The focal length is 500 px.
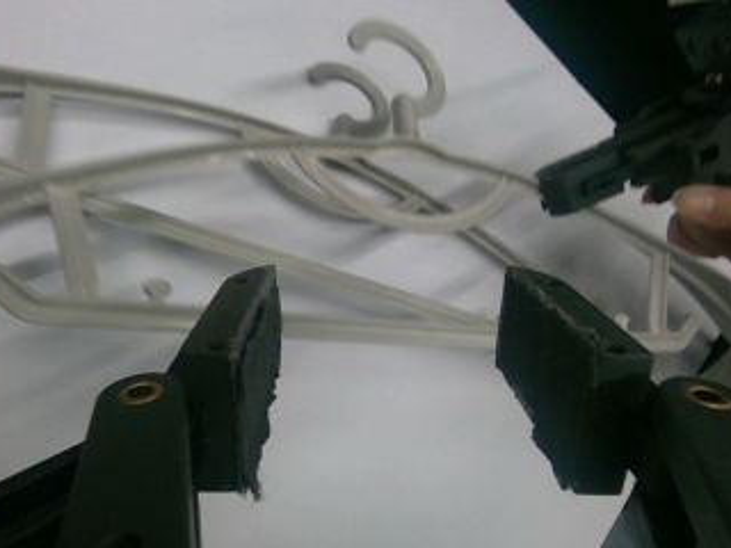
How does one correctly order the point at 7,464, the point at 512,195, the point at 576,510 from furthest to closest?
the point at 512,195 > the point at 576,510 > the point at 7,464

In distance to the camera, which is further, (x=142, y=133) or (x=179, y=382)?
(x=142, y=133)

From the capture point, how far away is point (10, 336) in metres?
0.19

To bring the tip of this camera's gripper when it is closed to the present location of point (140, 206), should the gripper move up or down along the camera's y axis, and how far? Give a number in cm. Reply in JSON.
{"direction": "up", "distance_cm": 4.1}

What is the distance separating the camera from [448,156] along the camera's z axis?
0.36 m

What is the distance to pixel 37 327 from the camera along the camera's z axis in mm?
199

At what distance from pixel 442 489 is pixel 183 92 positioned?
0.26m

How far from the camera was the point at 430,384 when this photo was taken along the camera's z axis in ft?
0.89

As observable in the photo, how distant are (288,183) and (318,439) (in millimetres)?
141

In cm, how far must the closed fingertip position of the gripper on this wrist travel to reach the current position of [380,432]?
15.1

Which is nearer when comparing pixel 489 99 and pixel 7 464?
pixel 7 464

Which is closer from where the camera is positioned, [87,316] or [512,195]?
[87,316]

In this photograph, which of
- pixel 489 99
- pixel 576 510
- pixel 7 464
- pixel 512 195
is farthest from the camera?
pixel 489 99

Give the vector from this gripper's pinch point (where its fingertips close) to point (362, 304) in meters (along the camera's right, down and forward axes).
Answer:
(-0.007, 0.010, 0.162)

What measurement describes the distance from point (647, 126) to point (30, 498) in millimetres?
314

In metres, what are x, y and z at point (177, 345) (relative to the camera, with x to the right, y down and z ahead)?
(-0.085, 0.033, 0.221)

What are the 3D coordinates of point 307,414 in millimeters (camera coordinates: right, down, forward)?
(-28, 67, 235)

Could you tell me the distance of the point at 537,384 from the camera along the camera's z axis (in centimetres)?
8.6

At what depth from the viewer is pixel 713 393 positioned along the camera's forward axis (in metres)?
0.07

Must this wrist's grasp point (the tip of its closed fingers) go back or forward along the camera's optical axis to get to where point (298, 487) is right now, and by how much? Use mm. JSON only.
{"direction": "forward", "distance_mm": 104}

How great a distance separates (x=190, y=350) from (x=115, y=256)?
181 mm

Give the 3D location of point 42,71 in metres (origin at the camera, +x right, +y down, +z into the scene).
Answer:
(-0.166, -0.104, 0.247)

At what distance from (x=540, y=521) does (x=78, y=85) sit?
0.34m

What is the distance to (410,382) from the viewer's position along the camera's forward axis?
267mm

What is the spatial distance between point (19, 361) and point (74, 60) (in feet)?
0.55

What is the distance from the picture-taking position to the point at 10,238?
0.685 ft

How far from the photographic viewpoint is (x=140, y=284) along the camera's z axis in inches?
8.88
